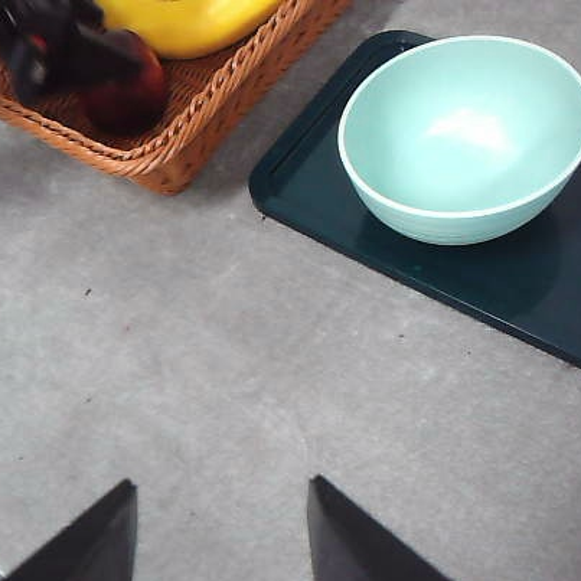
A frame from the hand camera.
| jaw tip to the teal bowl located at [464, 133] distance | 12.9 inches |
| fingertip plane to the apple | 13.9 inches |
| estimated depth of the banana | 17.6 inches |
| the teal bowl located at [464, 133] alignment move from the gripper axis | Right by 5.6 inches, up by 1.9 inches |
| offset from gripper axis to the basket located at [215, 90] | Left by 0.1 inches, up by 2.9 inches |
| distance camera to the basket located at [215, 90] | 15.0 inches |
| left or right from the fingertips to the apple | Left |
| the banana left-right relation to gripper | Left |
